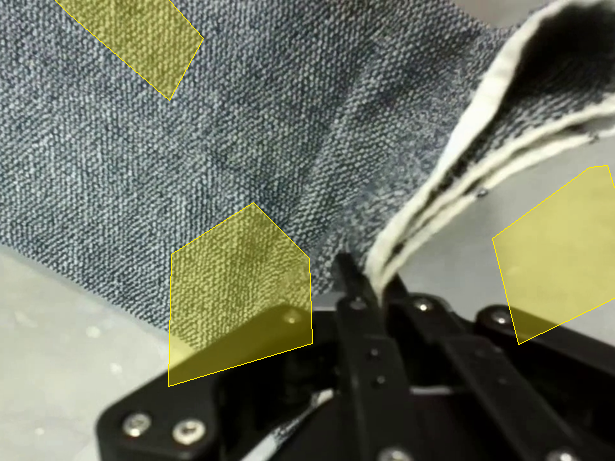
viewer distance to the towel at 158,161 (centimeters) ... 25.2
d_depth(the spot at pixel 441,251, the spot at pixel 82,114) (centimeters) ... 6.3
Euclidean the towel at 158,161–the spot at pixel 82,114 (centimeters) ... 4.6
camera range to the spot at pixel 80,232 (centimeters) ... 26.3
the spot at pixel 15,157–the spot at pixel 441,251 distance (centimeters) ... 25.8
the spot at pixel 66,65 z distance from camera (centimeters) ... 24.0
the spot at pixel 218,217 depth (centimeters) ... 26.2
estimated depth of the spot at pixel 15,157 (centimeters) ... 25.0
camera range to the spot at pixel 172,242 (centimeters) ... 26.6
